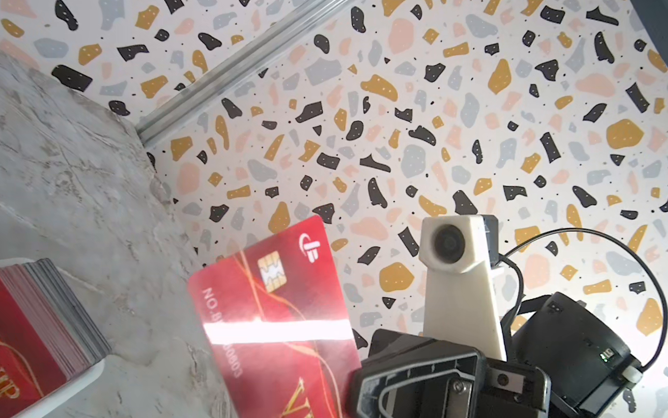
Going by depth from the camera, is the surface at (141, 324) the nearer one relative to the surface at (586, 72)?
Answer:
yes
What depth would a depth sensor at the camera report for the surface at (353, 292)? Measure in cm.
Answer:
Roughly 65.3 centimetres.
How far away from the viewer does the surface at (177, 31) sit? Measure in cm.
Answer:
That's 59.0 centimetres.
